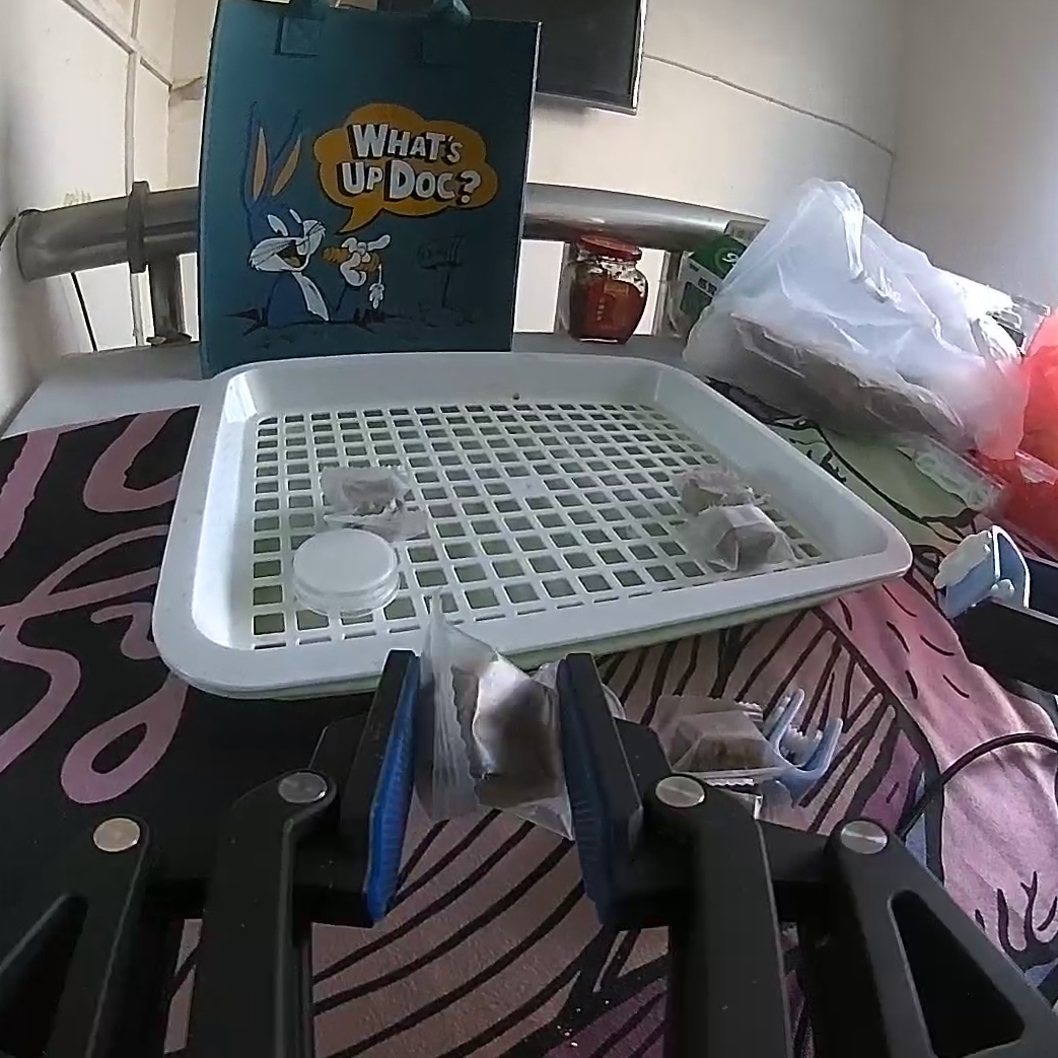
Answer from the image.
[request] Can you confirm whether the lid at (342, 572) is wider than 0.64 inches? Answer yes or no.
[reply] yes
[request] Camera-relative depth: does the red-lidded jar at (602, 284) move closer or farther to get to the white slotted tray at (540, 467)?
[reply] closer
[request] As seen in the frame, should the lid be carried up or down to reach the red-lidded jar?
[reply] up
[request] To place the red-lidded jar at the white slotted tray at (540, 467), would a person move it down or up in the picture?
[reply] down
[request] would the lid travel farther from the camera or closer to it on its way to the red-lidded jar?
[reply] farther
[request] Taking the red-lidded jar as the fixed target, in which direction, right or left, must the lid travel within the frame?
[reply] right
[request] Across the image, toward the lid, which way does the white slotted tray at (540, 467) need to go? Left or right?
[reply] left
